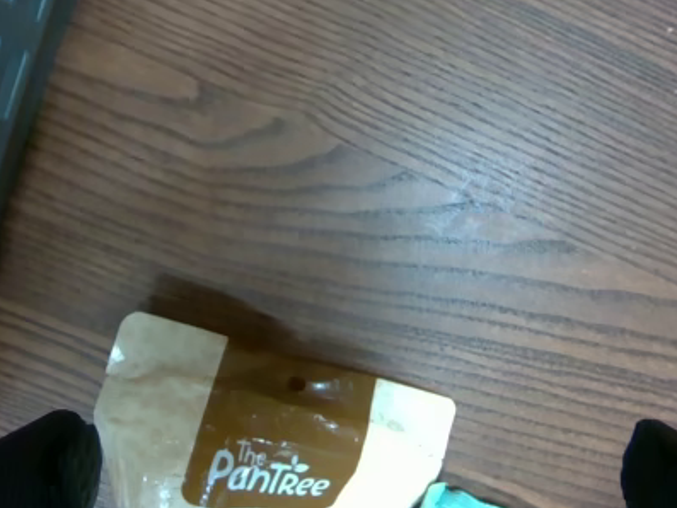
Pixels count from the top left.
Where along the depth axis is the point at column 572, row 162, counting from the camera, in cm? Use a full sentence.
In this image, the depth of the point at column 572, row 162 is roughly 25.3 cm.

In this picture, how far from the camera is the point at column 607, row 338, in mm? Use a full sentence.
In this image, the depth of the point at column 607, row 338 is roughly 263 mm.

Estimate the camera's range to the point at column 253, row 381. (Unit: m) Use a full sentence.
Along the camera's viewing axis, the point at column 253, row 381 is 0.234 m out.

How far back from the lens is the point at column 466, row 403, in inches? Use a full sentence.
The point at column 466, row 403 sits 10.4 in from the camera.

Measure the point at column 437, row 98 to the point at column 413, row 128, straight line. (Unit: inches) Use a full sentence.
Going straight from the point at column 437, row 98 to the point at column 413, row 128 covers 0.7 in.

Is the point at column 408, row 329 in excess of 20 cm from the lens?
Yes

